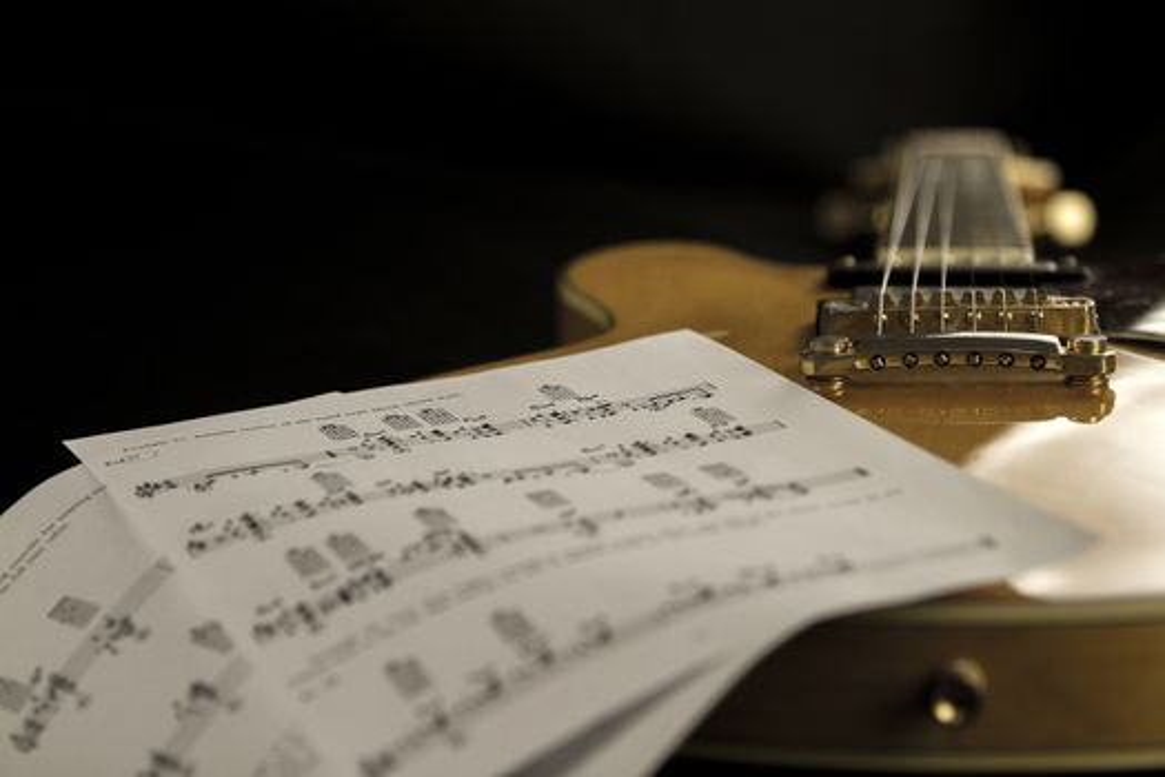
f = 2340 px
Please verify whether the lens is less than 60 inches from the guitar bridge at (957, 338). Yes
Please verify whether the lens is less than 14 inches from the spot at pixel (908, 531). No
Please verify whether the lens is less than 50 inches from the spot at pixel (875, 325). Yes
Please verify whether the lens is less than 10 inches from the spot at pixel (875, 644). No
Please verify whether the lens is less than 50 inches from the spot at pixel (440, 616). Yes
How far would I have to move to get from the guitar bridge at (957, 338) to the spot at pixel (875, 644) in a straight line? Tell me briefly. I'd say 6.5 inches.
